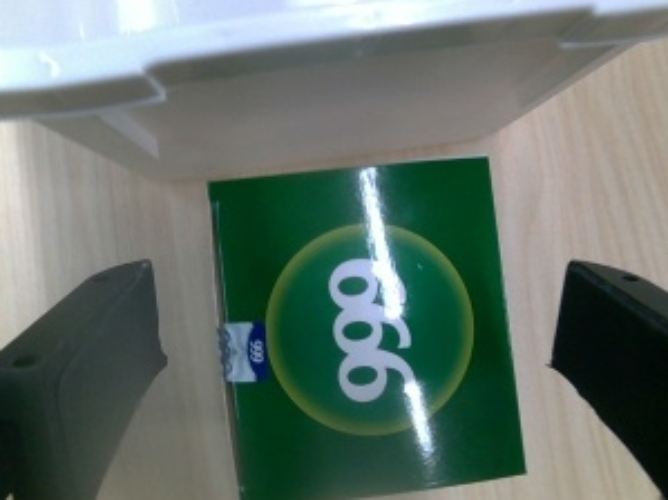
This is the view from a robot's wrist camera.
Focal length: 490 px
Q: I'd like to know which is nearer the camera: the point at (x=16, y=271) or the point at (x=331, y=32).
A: The point at (x=331, y=32)
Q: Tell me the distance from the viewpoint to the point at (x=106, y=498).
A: 0.188 metres
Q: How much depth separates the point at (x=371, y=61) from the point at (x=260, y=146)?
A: 0.059 metres
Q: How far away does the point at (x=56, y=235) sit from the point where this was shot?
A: 0.194 metres
